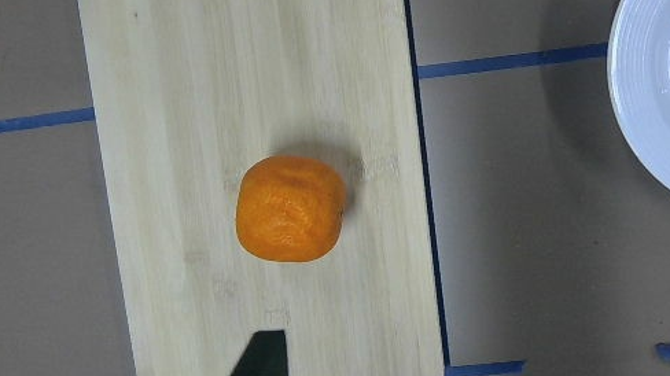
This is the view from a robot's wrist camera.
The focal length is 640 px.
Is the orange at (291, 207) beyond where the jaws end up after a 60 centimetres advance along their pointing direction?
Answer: No
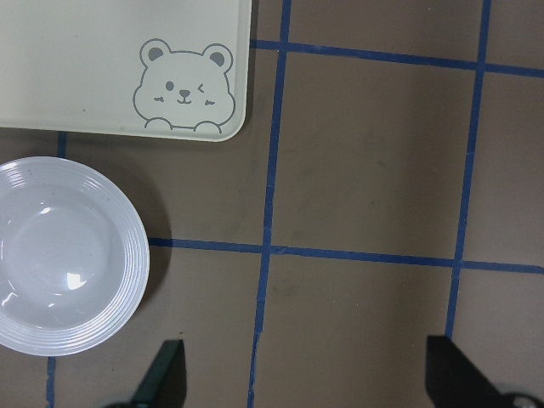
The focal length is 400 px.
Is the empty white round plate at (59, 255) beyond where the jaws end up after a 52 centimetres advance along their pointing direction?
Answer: No
